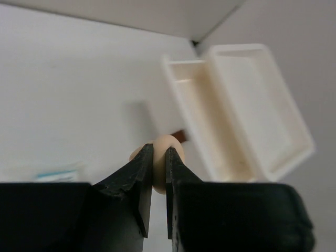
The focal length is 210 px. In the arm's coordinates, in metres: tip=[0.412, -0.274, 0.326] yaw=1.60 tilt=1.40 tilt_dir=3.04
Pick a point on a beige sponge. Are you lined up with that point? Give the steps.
Beige sponge: at (160, 163)
Where the gripper would land if lowered straight down: (62, 198)
Error right in the image ≈ -0.003 m
Error up in the image ≈ -0.011 m, ignoring height (the point only appears above the landing spot because of the viewpoint)
Image right, in the arm's axes = (cos(yaw), sin(yaw)) = (cos(1.60), sin(1.60)) = (-0.029, 1.000)
Image up, in the arm's axes = (-sin(yaw), cos(yaw)) = (-1.000, -0.029)
Move = error right × image right + error up × image up = -0.003 × (-0.029, 1.000) + (-0.011) × (-1.000, -0.029) = (0.011, -0.003) m
Target = tip + move = (0.412, -0.274) + (0.011, -0.003) = (0.423, -0.277) m
Length of the move = √(0.011² + (-0.003)²) = 0.011 m
Lined up (within 0.02 m)? 0.011 < 0.02, so yes
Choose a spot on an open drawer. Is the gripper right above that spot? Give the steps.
Open drawer: at (181, 100)
Where the gripper would land if lowered straight down: (62, 198)
Error right in the image ≈ 0.096 m
Error up in the image ≈ 0.130 m
Image right, in the arm's axes = (cos(yaw), sin(yaw)) = (cos(1.60), sin(1.60)) = (-0.029, 1.000)
Image up, in the arm's axes = (-sin(yaw), cos(yaw)) = (-1.000, -0.029)
Move = error right × image right + error up × image up = 0.096 × (-0.029, 1.000) + 0.130 × (-1.000, -0.029) = (-0.133, 0.092) m
Target = tip + move = (0.412, -0.274) + (-0.133, 0.092) = (0.279, -0.182) m
Length of the move = √((-0.133)² + 0.092²) = 0.162 m
Lined up (within 0.02 m)? 0.162 ≥ 0.02, so no
